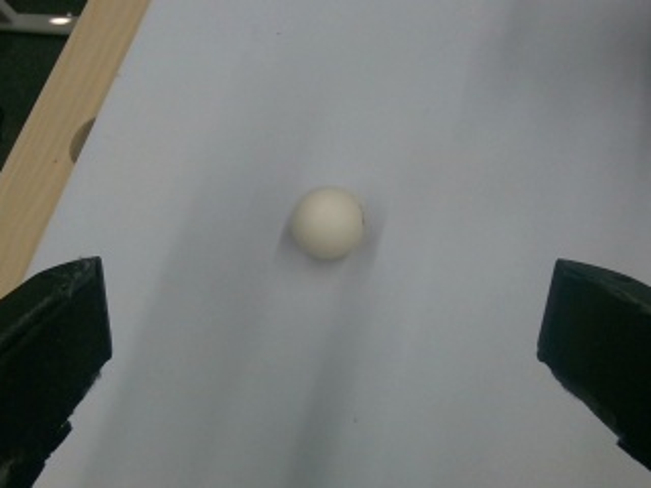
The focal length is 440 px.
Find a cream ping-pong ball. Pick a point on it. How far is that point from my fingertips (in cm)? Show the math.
Where the fingertips would meet: at (324, 269), depth ≈ 11.2 cm
Cream ping-pong ball: at (328, 224), depth ≈ 23.0 cm
Ahead = object depth − fingertip depth = 23.0 − 11.2 = 11.8 cm
Right of the fingertips ≈ 1.3 cm
Down from the fingertips ≈ -1.6 cm
Distance = √(ahead² + right² + down²) = √(11.8² + 1.3² + (-1.6)²) = 12.0 cm
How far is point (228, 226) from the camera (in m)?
0.287
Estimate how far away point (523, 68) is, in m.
0.271
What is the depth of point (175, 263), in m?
0.288
